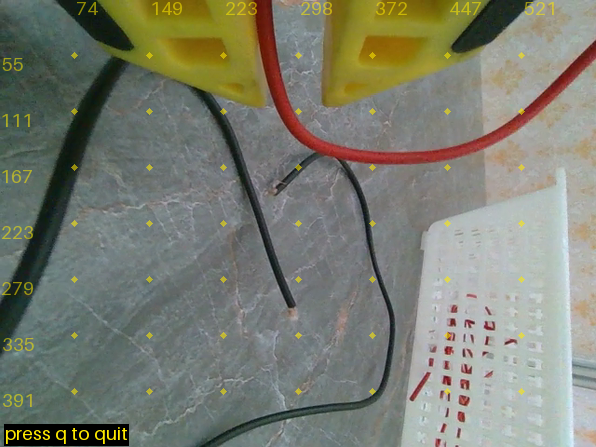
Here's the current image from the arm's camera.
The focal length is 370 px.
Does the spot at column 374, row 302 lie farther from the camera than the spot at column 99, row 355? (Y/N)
Y

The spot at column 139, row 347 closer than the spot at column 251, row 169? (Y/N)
Y

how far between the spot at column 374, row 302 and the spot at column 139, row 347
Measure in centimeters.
17 cm

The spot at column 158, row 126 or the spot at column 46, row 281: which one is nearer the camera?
the spot at column 46, row 281

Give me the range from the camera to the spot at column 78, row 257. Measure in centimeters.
9 cm

